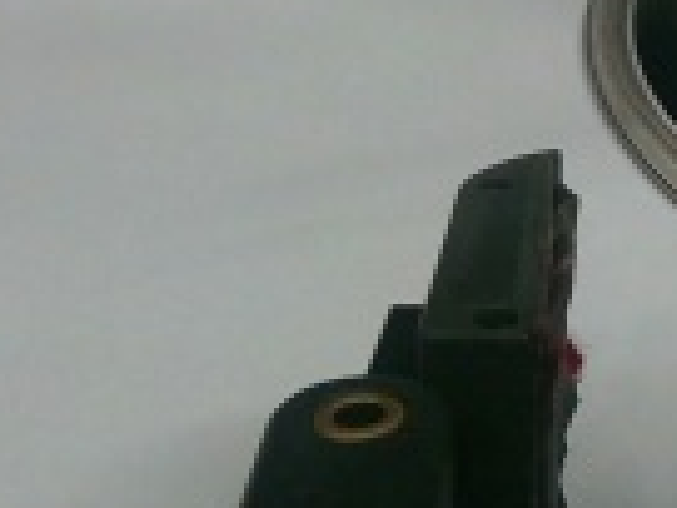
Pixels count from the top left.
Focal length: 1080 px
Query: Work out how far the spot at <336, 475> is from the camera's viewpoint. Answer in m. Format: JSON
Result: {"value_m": 0.067}
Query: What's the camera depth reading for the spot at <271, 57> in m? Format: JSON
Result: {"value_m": 0.210}
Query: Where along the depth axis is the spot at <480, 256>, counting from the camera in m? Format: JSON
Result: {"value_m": 0.084}
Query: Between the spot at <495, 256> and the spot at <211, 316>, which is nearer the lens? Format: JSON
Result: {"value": "spot at <495, 256>"}
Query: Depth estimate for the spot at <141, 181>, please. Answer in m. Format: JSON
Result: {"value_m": 0.187}
